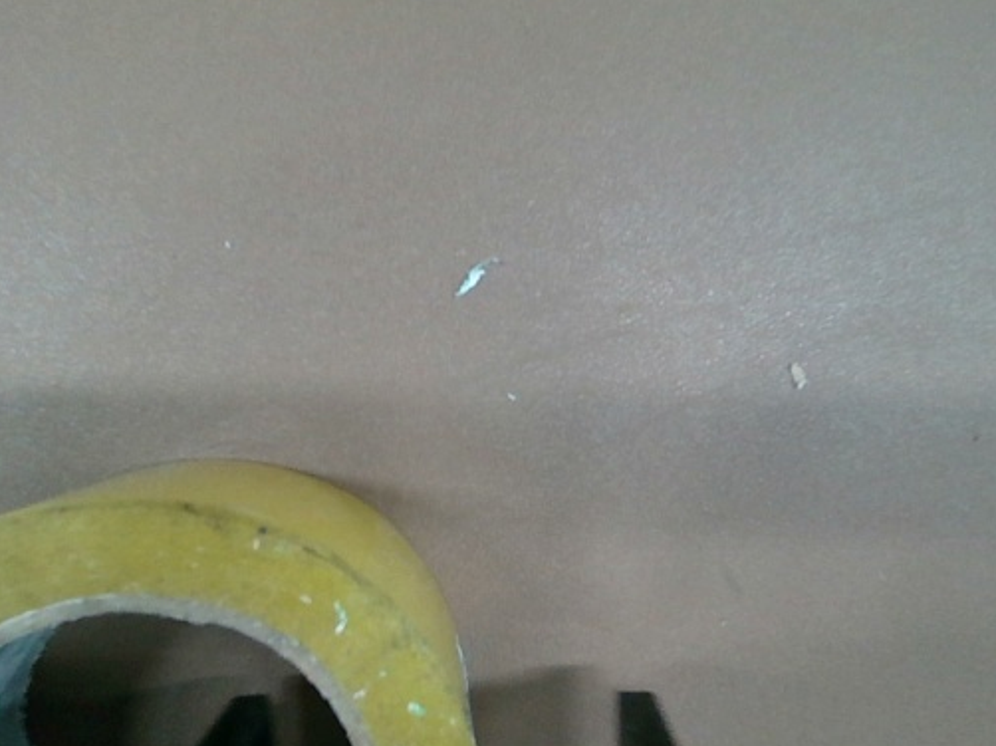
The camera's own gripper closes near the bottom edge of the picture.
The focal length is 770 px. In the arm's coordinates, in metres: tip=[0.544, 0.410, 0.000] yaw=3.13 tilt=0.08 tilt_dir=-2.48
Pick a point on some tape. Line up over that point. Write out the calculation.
Tape: at (262, 552)
Going straight down, the gripper lands at: (444, 721)
Error right in the picture: about -0.025 m
Error up in the picture: about 0.049 m
Picture right, in the arm's axes = (cos(yaw), sin(yaw)) = (cos(3.13), sin(3.13)) = (-1.000, 0.012)
Picture up, in the arm's axes = (-sin(yaw), cos(yaw)) = (-0.012, -1.000)
Move = error right * picture right + error up * picture up = -0.025 * (-1.000, 0.012) + 0.049 * (-0.012, -1.000) = (0.024, -0.049) m
Target = tip + move = (0.544, 0.410) + (0.024, -0.049) = (0.568, 0.361) m
Distance to move = sqrt(0.024^2 + (-0.049)^2) = 0.055 m
Lined up to begin with (within 0.02 m)? 0.055 >= 0.02, so no
